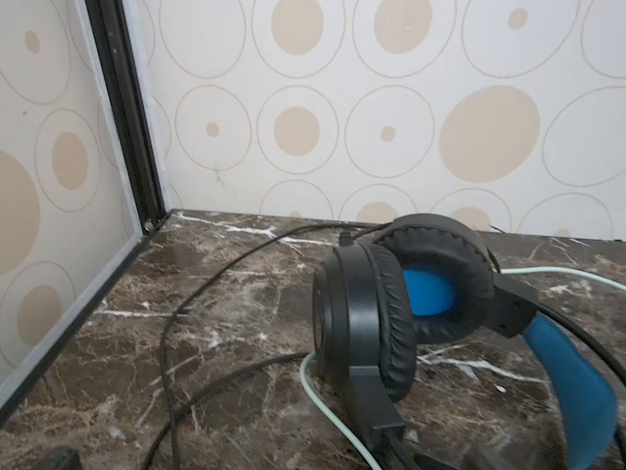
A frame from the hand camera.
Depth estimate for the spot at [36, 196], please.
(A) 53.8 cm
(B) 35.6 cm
(B) 35.6 cm
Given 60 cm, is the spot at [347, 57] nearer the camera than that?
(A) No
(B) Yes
(B) Yes
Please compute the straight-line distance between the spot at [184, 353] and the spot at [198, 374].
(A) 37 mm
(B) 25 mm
(B) 25 mm
